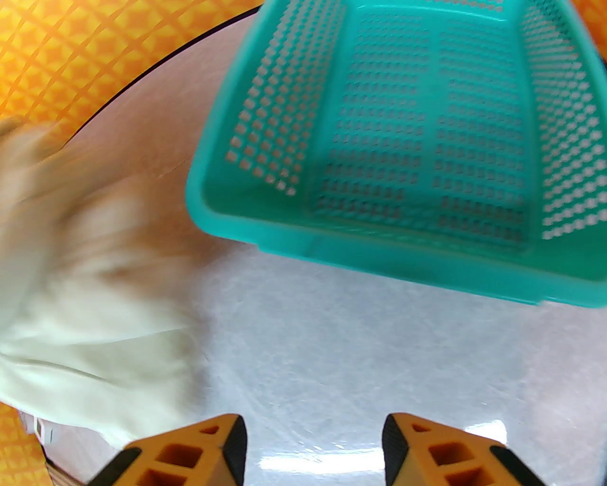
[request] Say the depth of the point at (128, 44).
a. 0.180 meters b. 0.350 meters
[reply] b
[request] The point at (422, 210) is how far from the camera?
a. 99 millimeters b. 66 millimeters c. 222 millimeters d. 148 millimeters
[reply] c
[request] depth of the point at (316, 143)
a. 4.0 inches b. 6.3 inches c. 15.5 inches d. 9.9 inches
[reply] d
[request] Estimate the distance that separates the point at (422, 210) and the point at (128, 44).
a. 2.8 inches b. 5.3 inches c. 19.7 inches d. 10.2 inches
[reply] c
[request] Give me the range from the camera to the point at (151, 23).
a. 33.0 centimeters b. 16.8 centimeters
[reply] a
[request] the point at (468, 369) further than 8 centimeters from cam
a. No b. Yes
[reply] b
